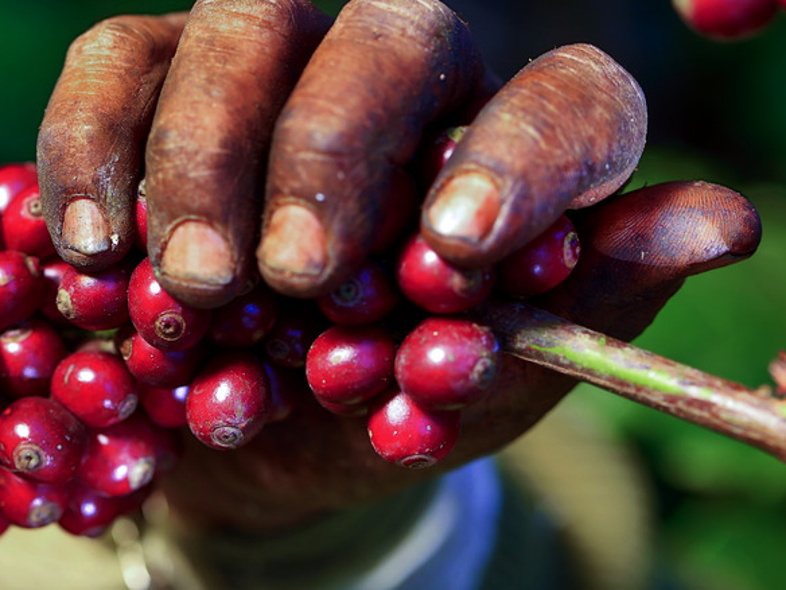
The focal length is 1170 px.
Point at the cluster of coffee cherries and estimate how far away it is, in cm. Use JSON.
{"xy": [129, 358], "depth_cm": 17.2}
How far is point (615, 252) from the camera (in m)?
0.171
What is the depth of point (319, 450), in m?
0.215
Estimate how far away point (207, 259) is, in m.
0.152
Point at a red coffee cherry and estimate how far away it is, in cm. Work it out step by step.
Position in the image: (447, 363)
Endpoints: (396, 376), (497, 349)
Size in pixels = √((497 - 396)² + (376 - 349)²) = 105 px
Real size ≈ 1.3 cm
Distance = focal length × real size / size in pixels = 1170 × 1.3 / 105 = 14.5 cm
